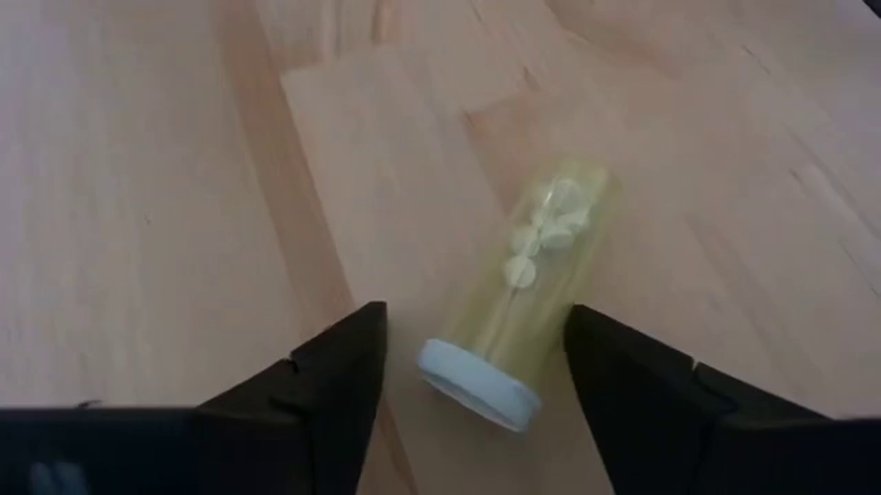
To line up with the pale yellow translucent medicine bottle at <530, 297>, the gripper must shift right.
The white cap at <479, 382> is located 0.017 m from the end effector's fingertips.
